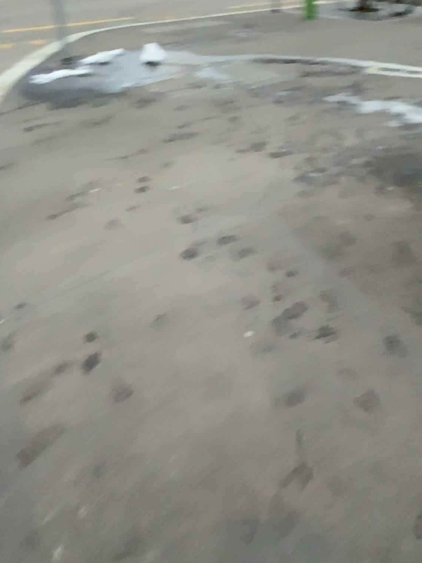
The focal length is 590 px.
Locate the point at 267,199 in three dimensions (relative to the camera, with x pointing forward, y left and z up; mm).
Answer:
(3374, -324, 466)

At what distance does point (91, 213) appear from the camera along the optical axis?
10.7 ft

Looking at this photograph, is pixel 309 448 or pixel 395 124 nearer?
pixel 309 448

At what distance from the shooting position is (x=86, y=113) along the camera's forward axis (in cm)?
498

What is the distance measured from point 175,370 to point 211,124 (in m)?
3.03

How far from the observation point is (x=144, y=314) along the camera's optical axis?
239cm

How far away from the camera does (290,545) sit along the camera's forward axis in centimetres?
147

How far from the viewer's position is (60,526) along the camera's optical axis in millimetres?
1549

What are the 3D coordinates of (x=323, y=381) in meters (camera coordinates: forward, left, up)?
(2.01, -0.39, -0.34)

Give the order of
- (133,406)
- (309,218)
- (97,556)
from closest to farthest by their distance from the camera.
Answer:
(97,556) → (133,406) → (309,218)

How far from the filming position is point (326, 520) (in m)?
1.53

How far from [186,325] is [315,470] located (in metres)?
0.84

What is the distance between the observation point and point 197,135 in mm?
4437

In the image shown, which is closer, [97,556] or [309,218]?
[97,556]

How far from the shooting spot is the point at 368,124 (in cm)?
463

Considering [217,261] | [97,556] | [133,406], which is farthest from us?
[217,261]

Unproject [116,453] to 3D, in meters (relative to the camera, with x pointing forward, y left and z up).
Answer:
(1.76, 0.28, -0.52)

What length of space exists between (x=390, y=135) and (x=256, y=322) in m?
2.66

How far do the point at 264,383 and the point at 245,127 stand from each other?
3.02 meters

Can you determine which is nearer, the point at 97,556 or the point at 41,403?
the point at 97,556

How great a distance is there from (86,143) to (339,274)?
2437 mm

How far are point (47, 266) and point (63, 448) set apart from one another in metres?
1.17

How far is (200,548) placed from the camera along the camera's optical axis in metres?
1.48
